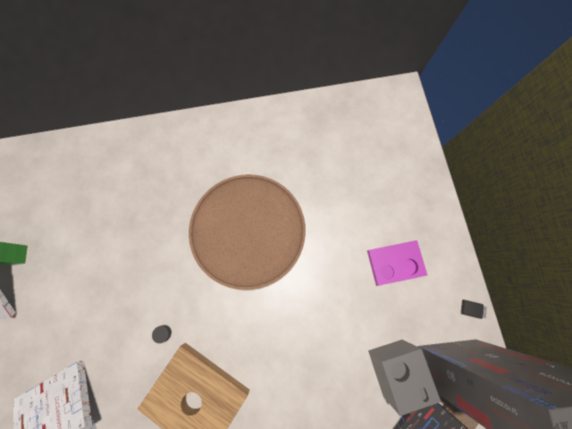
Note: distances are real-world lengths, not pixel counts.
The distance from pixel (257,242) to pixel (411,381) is 11.8 in.
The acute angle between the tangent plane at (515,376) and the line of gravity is 0 deg.
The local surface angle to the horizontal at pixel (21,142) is 0 deg.
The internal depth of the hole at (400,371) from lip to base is 0.6 in.
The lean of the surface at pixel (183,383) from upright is 90 deg.
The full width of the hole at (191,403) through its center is 1.2 in.
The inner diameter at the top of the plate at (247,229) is 7.4 in.
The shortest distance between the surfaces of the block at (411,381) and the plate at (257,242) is 6.9 in.
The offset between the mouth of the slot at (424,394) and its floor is 0.3 in.
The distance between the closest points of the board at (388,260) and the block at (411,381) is 3.5 in.
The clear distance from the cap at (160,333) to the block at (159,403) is 1.0 in.
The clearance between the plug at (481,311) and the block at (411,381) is 4.2 in.
